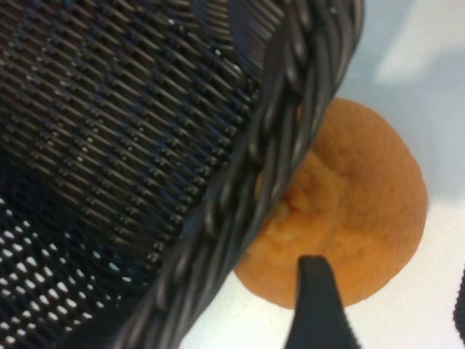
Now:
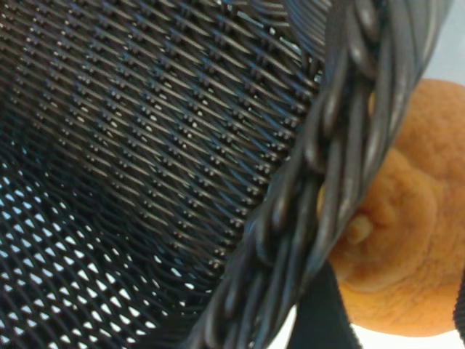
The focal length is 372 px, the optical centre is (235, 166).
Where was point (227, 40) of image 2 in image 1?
[177, 56]
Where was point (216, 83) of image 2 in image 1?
[165, 92]
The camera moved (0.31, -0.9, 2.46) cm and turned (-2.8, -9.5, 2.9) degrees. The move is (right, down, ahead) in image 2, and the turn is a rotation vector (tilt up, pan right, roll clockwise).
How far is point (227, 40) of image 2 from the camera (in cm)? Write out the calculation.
Same point in image 1: (177, 56)
Lens distortion: small
Without the rotation = (177, 56) rotated by (2.8, 9.5, -2.9) degrees = (233, 39)
Parallax in x = 233 − 227 = 6 px, too small to triangulate
Estimated depth ≈ 19.2 cm
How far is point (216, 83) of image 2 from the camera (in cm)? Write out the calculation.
Same point in image 1: (165, 92)
Lens distortion: small
Without the rotation = (165, 92) rotated by (2.8, 9.5, -2.9) degrees = (223, 76)
Parallax in x = 223 − 216 = 7 px, too small to triangulate
Estimated depth ≈ 19.5 cm
